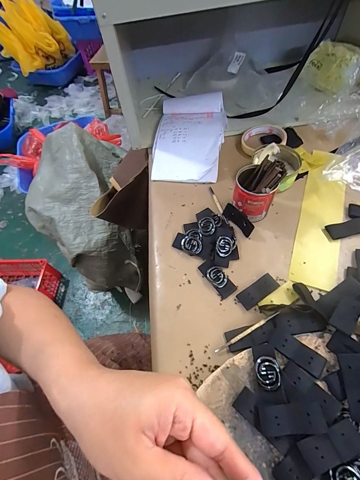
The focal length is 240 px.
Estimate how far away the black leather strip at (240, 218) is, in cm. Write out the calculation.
Endpoints: (224, 207), (252, 232)
Physical span ≈ 6.0 cm
Apparent span = √((252 - 224)² + (232 - 207)²) = 38 px
Depth = focal length × physical span / apparent span = 240 × 6.0 / 38 = 37.9 cm
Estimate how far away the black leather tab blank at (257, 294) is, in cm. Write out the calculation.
Endpoints: (241, 304), (275, 280)
Physical span ≈ 6.0 cm
Apparent span = √((275 - 241)² + (304 - 280)²) = 42 px
Depth = focal length × physical span / apparent span = 240 × 6.0 / 42 = 34.3 cm
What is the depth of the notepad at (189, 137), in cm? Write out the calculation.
Endpoints: (188, 96), (188, 182)
Physical span ≈ 18.4 cm
Apparent span = 182 - 96 = 86 px
Depth = focal length × physical span / apparent span = 240 × 18.4 / 86 = 51.3 cm
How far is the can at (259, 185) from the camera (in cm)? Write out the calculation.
Endpoints: (278, 160), (248, 220)
Physical span ≈ 10.7 cm
Apparent span = √((278 - 248)² + (220 - 160)²) = 67 px
Depth = focal length × physical span / apparent span = 240 × 10.7 / 67 = 38.3 cm
